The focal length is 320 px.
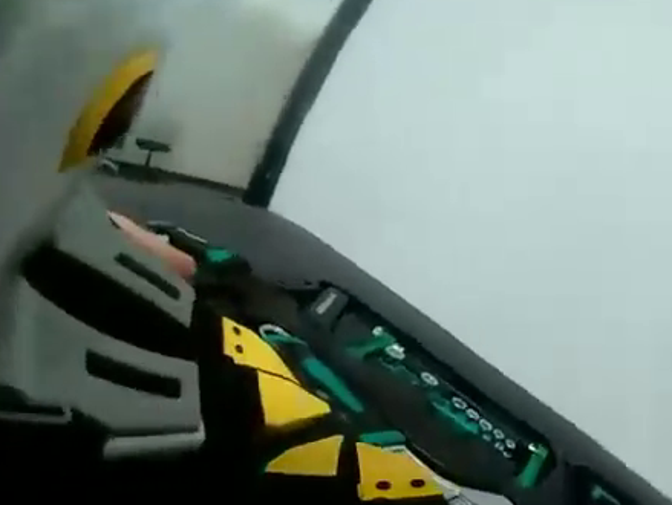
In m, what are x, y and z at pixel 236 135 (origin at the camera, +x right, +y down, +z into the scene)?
(-0.241, -0.289, 0.726)

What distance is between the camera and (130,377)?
0.064 m

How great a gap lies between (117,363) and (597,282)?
1.642 feet

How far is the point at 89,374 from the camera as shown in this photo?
0.174ft

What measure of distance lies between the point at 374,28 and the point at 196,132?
0.494m

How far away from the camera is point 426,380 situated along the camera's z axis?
0.217 m

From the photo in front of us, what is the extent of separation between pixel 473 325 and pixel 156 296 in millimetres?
466

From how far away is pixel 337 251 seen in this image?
65.1 centimetres

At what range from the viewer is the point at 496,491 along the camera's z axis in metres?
0.123

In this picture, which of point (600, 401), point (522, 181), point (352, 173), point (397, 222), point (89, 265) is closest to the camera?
point (89, 265)

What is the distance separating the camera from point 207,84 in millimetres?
612

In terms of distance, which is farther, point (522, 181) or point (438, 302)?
point (438, 302)

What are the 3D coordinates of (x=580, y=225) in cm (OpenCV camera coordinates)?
(34.6, -5.1, 36.5)

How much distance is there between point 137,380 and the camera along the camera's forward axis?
0.065 meters

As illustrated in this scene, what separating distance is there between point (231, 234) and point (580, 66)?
0.632 metres

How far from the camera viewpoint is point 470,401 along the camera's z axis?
21.6 cm

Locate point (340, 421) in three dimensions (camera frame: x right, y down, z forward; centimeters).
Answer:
(0.2, 8.1, 14.1)

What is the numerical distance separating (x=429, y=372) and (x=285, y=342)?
0.396 feet

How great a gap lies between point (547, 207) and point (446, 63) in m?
0.347

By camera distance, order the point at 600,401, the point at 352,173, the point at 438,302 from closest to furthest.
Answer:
1. the point at 600,401
2. the point at 438,302
3. the point at 352,173

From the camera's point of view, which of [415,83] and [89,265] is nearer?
[89,265]

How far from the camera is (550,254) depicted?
0.393 m
